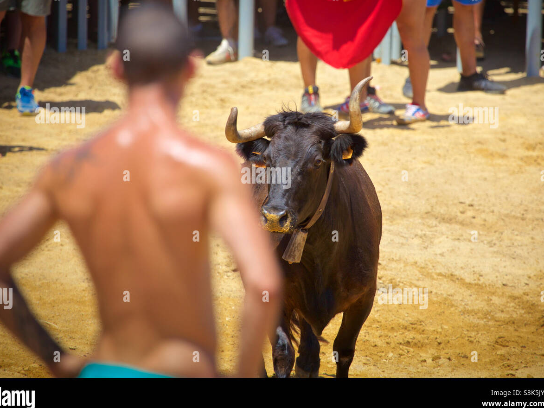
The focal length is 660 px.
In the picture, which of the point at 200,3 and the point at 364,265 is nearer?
the point at 364,265

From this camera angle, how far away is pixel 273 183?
3.57m

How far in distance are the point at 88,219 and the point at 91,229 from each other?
0.03m

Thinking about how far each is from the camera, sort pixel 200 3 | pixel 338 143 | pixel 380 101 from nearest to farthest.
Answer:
1. pixel 338 143
2. pixel 380 101
3. pixel 200 3

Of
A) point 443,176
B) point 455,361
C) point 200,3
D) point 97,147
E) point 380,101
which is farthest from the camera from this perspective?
point 200,3

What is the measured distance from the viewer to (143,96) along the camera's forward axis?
1.75m

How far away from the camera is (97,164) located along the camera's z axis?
171 cm

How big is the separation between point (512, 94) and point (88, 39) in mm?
7613

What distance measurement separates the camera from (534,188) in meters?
7.29

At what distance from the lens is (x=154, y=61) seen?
5.66 ft

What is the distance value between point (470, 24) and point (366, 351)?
667 cm

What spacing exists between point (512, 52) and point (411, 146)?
5.67m

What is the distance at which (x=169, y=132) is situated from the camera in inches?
67.6

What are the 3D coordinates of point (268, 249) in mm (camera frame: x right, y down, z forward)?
(-8, 118, 1696)

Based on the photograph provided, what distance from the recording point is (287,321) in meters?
4.04

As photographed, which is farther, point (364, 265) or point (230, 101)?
point (230, 101)

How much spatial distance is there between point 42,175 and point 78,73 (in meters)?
9.63

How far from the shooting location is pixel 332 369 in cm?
462

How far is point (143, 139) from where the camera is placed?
170cm

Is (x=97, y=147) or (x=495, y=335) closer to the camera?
(x=97, y=147)

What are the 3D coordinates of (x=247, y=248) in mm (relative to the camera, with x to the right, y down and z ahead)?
(-61, 110, 1624)

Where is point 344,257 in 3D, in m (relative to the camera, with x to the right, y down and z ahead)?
(0.43, 0.32, 3.90)

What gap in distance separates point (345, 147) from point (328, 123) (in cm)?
26
